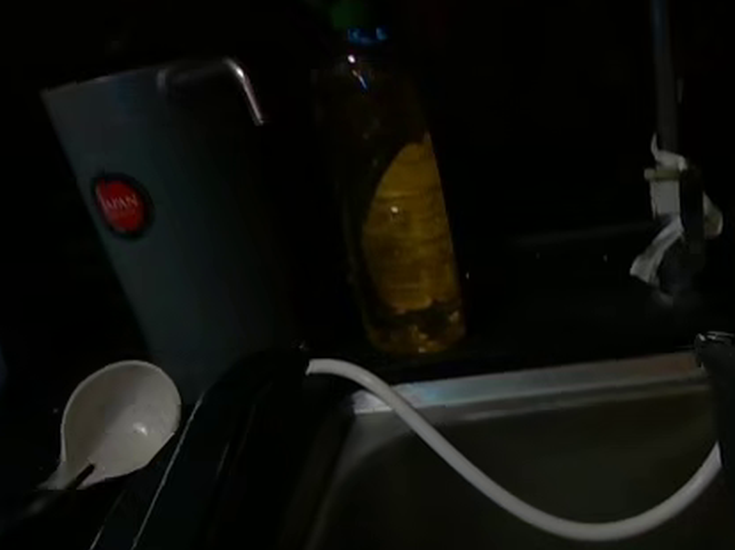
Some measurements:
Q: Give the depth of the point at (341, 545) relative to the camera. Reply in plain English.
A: Measured from the camera, the point at (341, 545) is 0.453 m away.
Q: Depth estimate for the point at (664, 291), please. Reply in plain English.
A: The estimated depth of the point at (664, 291) from the camera is 0.524 m.
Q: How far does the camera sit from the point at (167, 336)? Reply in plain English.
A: The point at (167, 336) lies at roughly 0.531 m from the camera.
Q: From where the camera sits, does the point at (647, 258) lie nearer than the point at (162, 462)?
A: nope
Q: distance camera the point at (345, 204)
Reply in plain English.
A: The distance between the lens and the point at (345, 204) is 0.548 m.
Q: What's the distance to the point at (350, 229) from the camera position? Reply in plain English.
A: Along the camera's viewing axis, the point at (350, 229) is 0.557 m out.
